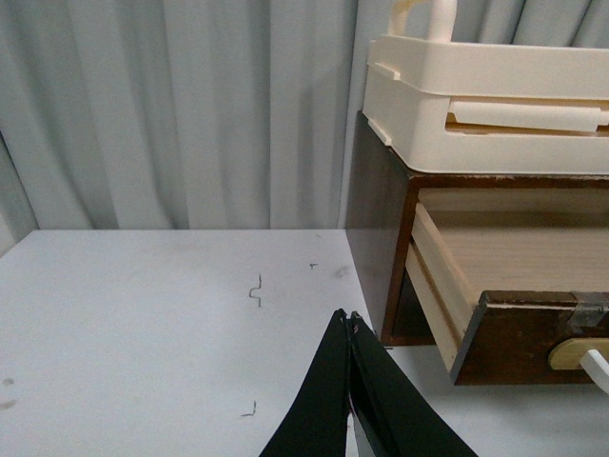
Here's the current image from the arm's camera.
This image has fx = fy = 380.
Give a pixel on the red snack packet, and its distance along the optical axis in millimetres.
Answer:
Not in frame
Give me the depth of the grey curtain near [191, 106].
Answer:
551 mm
